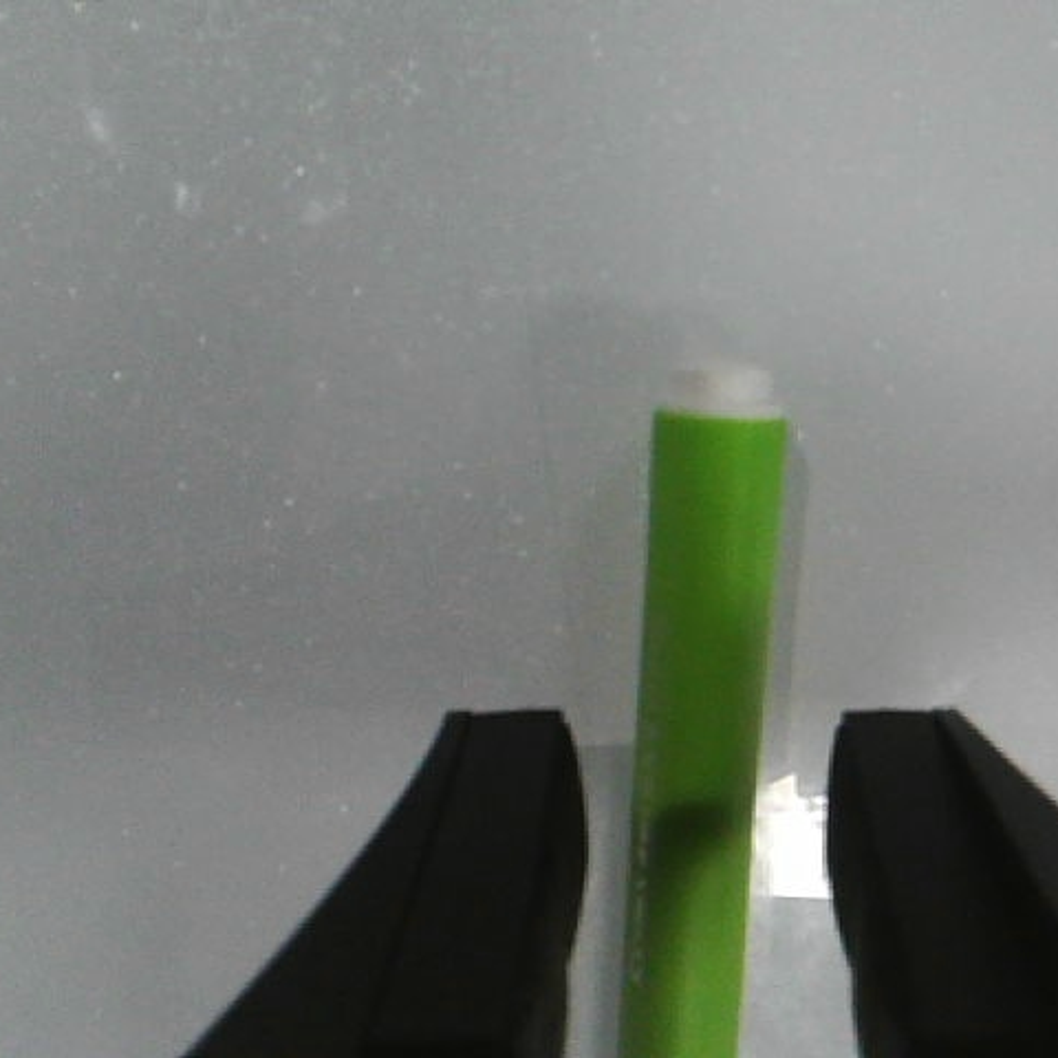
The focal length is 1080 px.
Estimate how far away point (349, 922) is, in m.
0.080
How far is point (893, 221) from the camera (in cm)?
13.7
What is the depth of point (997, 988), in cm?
7.7
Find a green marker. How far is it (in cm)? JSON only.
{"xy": [721, 430], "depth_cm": 12.1}
